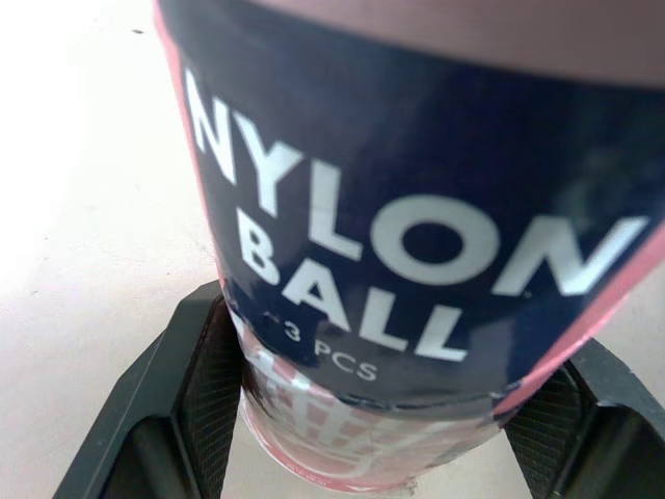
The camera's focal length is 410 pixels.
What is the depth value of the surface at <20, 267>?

About 0.121 m.

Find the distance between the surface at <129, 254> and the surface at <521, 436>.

About 0.113 m.

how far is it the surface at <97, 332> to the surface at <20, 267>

About 0.033 m.

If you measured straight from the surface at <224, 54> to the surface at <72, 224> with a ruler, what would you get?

About 0.113 m.

